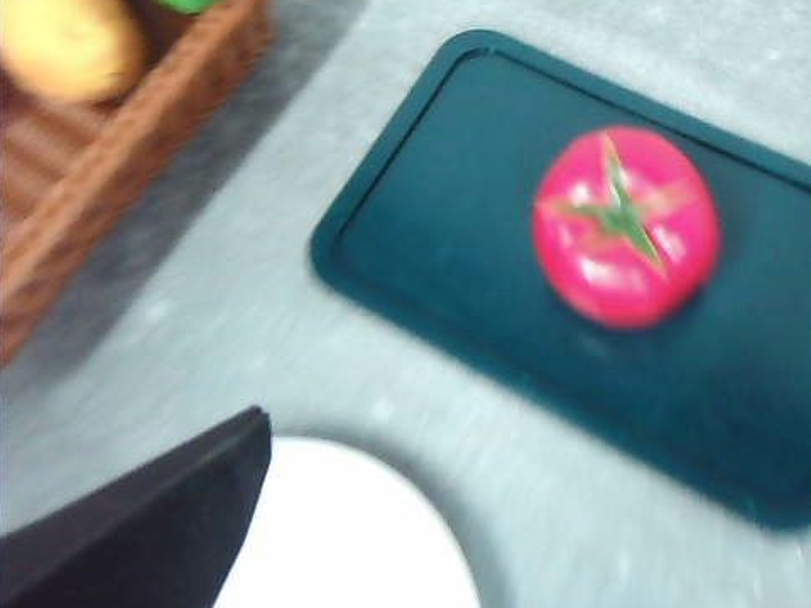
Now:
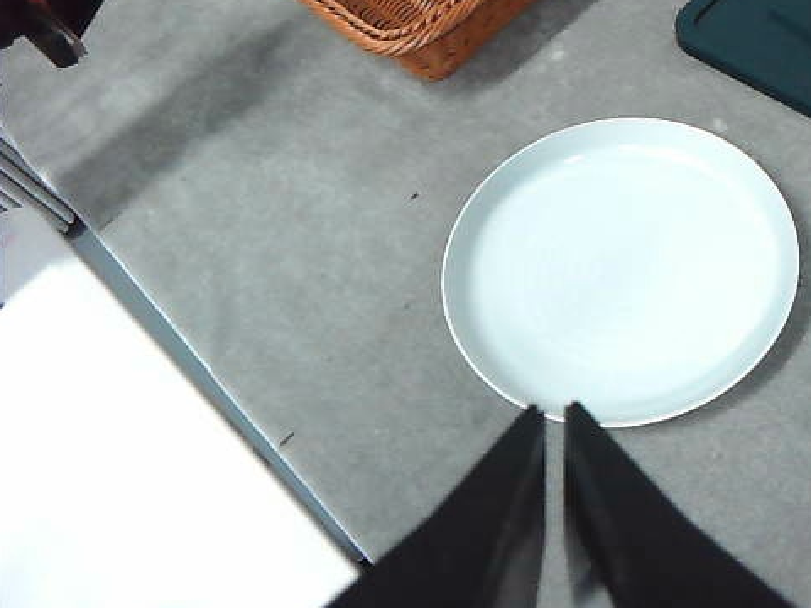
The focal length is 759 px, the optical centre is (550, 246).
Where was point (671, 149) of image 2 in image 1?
[319, 471]
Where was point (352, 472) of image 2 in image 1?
out of view
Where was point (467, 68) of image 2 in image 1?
[32, 347]
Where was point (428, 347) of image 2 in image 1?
out of view
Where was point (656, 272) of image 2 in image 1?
out of view
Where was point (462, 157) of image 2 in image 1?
[41, 506]
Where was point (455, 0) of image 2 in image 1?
out of view
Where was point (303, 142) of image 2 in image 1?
out of view
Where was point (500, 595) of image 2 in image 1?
on the gripper
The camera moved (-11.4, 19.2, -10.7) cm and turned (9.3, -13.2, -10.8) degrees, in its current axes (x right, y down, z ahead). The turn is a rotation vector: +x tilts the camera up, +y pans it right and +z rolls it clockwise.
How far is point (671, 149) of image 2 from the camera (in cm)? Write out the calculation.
Same point in image 1: (319, 471)
Lens distortion: small
With the camera's turn undone = (319, 471) rotated by (-9.3, 13.2, 10.8) degrees = (443, 565)
Parallax in y = 565 - 149 = 416 px
Pixels from centre = 565 - 246 = 319 px
Depth = (focal length * move down - pixels from centre * move ahead) / parallax = (759 * 19.2 - 319 * (-10.7)) / 416 = (14572.8 - (-3413.3)) / 416 = 17986.1 / 416 = 43.2 cm
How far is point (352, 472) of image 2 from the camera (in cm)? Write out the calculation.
Same point in image 1: out of view, so can't triangulate
Depth by eye: about 37.9 cm
